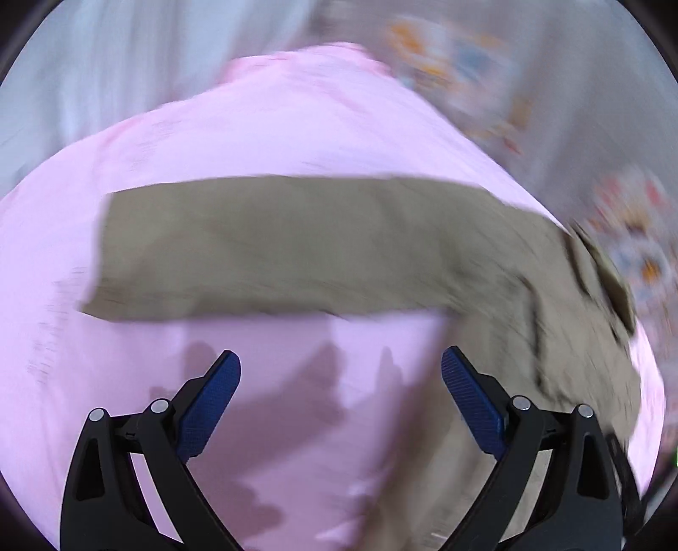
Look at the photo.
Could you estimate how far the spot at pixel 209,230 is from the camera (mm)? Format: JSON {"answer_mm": 163}
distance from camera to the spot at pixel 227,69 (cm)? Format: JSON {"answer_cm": 31.7}
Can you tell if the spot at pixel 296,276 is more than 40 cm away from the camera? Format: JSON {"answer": false}
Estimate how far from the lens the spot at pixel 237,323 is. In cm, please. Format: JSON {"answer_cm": 14.8}
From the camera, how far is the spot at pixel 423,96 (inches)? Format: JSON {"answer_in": 17.6}
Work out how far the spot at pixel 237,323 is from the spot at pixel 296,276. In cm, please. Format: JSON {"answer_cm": 4.9}
